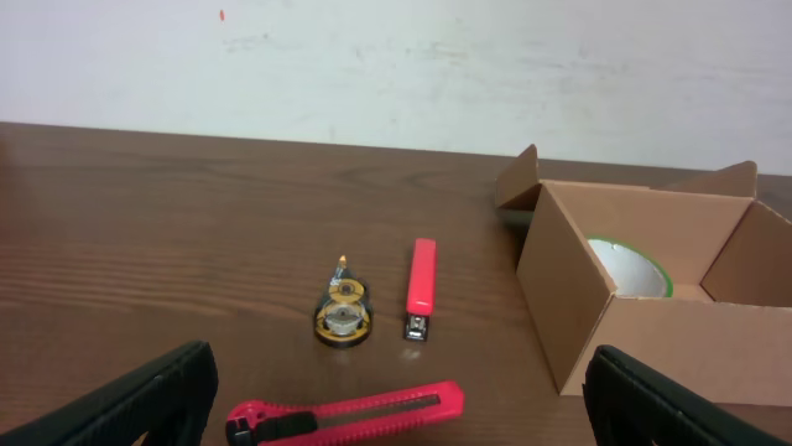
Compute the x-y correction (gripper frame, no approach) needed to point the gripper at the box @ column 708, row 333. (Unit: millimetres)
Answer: Right 185 millimetres, down 92 millimetres
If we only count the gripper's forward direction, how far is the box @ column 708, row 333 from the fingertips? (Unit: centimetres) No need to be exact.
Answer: 11 centimetres
